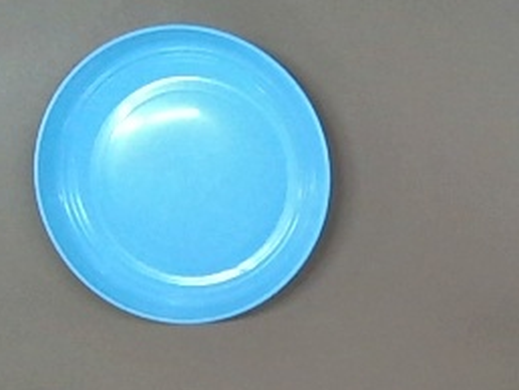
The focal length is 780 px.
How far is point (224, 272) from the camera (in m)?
0.55
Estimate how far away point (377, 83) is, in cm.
53.3
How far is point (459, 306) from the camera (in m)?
0.56
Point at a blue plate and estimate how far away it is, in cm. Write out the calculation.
Location: (182, 175)
Edge pixels: (182, 27), (182, 322)
Size in the image = 322 - 27 = 295 px
Actual size ≈ 20.0 cm
Distance from the camera = focal length * actual size / size in the image = 780 * 20.0 / 295 = 52.9 cm
